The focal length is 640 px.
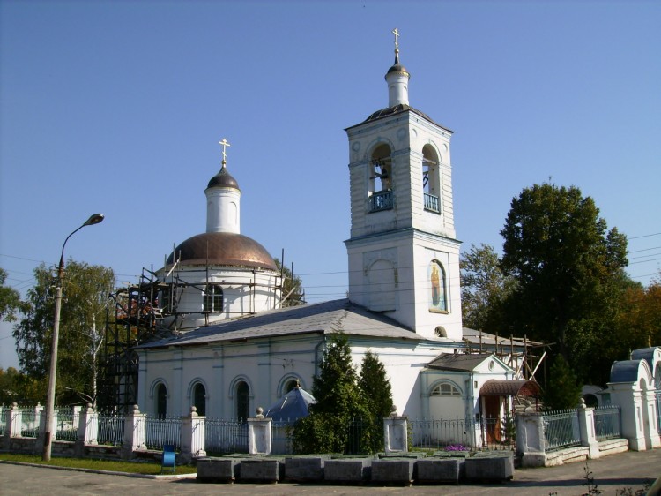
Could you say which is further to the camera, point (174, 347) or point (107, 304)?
point (107, 304)

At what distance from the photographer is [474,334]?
3052 centimetres

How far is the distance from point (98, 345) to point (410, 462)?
31.5 metres

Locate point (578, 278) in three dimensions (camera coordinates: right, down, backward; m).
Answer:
(13.57, 1.66, -34.91)

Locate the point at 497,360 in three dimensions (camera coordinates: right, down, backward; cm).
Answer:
(612, 412, -2338)

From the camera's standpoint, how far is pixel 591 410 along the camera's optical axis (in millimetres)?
18516

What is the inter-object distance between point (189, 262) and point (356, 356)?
13.6m

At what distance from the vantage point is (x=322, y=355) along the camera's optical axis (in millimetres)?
21844

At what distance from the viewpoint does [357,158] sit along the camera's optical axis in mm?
27641

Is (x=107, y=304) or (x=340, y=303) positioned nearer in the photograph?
(x=340, y=303)

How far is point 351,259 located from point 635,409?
471 inches

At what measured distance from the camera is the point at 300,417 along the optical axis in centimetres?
1789

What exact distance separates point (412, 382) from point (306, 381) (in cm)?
425

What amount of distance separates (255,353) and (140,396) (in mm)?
8644

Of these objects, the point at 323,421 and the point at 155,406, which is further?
the point at 155,406

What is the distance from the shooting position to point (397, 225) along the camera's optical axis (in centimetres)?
2572

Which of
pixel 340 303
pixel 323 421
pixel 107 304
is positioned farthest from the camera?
pixel 107 304

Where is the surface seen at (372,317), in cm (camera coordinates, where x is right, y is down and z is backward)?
(163, 269, -2481)

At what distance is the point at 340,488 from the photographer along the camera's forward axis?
559 inches

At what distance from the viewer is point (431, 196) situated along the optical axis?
2691 centimetres

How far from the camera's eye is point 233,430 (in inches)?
752

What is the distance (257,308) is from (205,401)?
7.79 metres

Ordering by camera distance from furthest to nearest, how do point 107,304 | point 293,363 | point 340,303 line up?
point 107,304 > point 340,303 > point 293,363
